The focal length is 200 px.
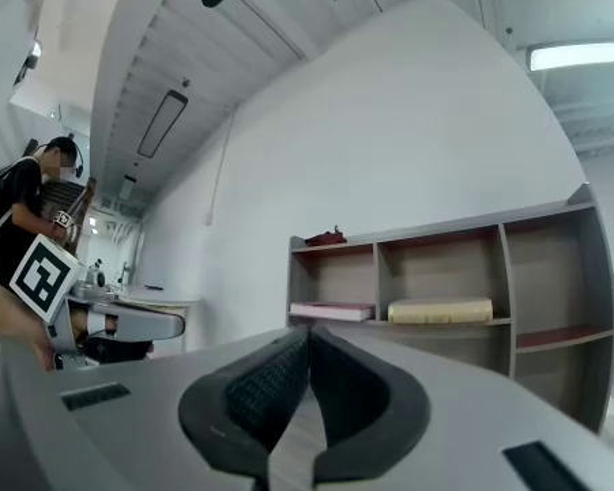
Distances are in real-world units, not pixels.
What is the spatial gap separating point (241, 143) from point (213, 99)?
0.743 m

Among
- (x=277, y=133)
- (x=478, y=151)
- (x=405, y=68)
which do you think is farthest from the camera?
(x=277, y=133)

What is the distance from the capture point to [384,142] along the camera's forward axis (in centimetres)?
73.7

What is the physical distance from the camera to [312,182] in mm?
937

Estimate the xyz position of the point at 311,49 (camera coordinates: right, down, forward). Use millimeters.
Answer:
(25, -1346, 1056)

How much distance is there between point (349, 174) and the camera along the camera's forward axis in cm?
81.9

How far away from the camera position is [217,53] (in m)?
1.171

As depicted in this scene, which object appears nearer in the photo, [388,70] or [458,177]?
[458,177]

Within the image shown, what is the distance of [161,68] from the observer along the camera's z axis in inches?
47.58

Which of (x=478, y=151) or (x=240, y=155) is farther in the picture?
(x=240, y=155)

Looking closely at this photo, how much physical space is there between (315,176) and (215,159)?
1.294 metres

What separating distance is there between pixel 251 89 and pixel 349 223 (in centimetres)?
168.0

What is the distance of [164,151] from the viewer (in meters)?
2.311

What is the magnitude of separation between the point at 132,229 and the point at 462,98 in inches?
238.34

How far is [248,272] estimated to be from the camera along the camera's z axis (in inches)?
43.22

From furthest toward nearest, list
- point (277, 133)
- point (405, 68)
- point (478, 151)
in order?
point (277, 133) > point (405, 68) > point (478, 151)

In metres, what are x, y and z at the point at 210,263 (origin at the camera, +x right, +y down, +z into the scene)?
(-0.682, 0.134, 1.385)

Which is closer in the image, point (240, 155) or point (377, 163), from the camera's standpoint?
point (377, 163)

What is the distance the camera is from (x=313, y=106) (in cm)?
104.5

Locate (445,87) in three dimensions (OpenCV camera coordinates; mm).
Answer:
(560, -618, 585)

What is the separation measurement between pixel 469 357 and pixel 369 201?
23.81 inches

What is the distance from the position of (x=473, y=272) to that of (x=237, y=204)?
1.284 m

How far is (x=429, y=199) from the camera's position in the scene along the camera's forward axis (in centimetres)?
61.0
